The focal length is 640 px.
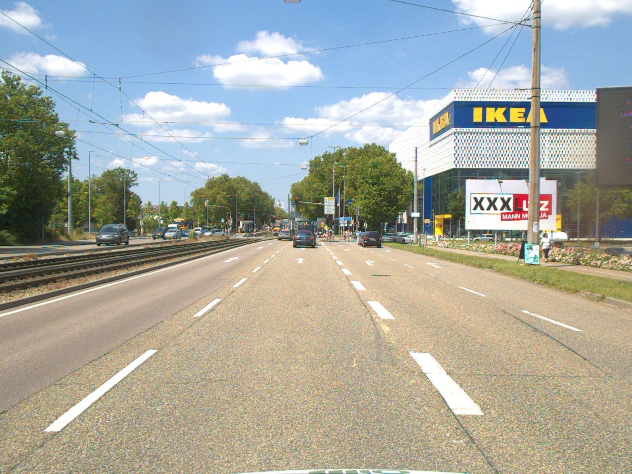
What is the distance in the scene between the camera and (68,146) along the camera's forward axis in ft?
198

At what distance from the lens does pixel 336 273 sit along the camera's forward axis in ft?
74.0

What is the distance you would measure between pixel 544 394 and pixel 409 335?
3.29 m

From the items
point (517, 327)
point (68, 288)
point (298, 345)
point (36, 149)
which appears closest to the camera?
point (298, 345)

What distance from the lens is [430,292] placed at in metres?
16.6

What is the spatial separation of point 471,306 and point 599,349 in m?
5.12

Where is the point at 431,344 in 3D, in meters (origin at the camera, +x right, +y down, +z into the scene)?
(1.55, 1.38, 8.59)

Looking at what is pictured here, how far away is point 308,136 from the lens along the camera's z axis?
45.4 m

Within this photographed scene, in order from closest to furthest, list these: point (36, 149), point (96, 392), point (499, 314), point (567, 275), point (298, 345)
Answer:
point (96, 392)
point (298, 345)
point (499, 314)
point (567, 275)
point (36, 149)

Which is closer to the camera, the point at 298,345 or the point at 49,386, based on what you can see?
the point at 49,386

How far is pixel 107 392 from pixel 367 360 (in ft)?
9.97

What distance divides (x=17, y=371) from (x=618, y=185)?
1620 centimetres

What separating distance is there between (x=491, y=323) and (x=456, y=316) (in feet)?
2.98

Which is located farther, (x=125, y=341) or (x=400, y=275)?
(x=400, y=275)

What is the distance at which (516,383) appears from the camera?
6.54 meters

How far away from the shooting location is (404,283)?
63.3ft

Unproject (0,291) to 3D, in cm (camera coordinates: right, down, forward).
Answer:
(-700, 116, 1426)

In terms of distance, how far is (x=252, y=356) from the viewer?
25.3ft

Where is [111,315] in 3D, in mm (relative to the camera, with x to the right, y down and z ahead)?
(-3516, 1287, 11009)

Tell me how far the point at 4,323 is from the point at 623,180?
1575 centimetres

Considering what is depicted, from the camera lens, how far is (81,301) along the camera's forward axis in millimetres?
13035

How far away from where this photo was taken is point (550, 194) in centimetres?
5563

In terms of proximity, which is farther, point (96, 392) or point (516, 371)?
point (516, 371)
